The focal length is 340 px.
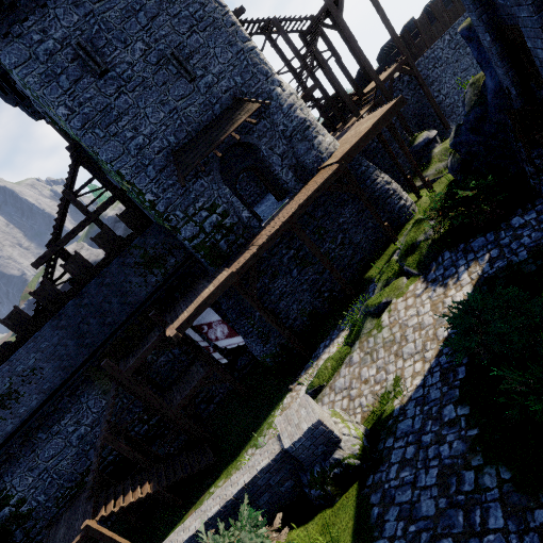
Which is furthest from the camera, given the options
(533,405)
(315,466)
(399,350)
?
(399,350)

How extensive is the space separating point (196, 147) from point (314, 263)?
8639mm

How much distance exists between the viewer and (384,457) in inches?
275

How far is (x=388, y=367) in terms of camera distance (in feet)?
32.9

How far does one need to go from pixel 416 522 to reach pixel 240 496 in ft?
12.7

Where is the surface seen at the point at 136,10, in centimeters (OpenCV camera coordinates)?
(-615, -1192, 1641)

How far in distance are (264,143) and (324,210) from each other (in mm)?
4922

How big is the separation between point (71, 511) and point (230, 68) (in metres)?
23.2

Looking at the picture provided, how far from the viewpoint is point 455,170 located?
509 inches

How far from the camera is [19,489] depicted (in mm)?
17198

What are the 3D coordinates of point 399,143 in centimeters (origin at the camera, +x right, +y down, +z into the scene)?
(686, -677, 1843)

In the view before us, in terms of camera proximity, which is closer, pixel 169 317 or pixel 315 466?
pixel 315 466

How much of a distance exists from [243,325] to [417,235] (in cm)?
977

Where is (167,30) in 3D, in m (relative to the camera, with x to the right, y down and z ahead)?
(-4.89, -11.36, 16.89)

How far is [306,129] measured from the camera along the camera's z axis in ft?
63.4

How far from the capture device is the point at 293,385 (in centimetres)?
1606

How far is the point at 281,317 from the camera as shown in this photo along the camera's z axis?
18.8 meters

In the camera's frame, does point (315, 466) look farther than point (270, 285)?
No

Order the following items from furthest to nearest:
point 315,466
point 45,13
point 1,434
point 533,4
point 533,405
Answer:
point 1,434, point 45,13, point 315,466, point 533,4, point 533,405

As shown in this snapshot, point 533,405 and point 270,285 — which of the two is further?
point 270,285

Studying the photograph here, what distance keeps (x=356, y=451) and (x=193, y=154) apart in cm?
1503

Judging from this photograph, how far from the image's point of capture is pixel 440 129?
26014 millimetres

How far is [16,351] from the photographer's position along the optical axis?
16.8 metres
